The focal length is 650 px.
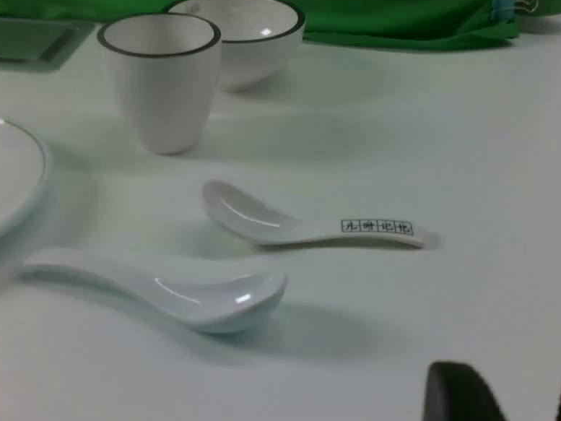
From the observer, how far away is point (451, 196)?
0.42 metres

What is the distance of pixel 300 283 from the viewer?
0.35m

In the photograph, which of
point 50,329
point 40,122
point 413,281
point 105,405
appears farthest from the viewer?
point 40,122

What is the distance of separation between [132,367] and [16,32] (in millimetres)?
435

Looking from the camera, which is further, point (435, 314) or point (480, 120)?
point (480, 120)

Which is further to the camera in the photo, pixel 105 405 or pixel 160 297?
pixel 160 297

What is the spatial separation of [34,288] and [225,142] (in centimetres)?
18.1

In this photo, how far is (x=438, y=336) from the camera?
321 mm

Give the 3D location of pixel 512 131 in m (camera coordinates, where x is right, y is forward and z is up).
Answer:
(0.174, 0.496, 0.059)

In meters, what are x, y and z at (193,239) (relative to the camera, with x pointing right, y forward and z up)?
(-0.051, 0.378, -0.017)

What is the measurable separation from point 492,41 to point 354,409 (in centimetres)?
47.2

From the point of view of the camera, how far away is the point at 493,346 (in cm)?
31.5

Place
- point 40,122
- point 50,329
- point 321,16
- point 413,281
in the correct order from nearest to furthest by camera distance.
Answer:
point 50,329 < point 413,281 < point 40,122 < point 321,16

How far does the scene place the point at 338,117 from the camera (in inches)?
20.02

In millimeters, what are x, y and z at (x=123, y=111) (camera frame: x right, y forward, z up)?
(-102, 429, 64)

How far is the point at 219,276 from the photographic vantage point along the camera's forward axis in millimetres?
351

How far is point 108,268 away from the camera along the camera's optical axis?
0.35m

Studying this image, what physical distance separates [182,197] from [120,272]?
0.08 m

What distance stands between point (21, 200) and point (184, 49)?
145 millimetres

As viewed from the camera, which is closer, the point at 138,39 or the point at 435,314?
the point at 435,314

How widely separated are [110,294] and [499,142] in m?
0.30

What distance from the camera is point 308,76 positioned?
1.865ft

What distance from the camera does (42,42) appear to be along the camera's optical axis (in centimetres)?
60.0
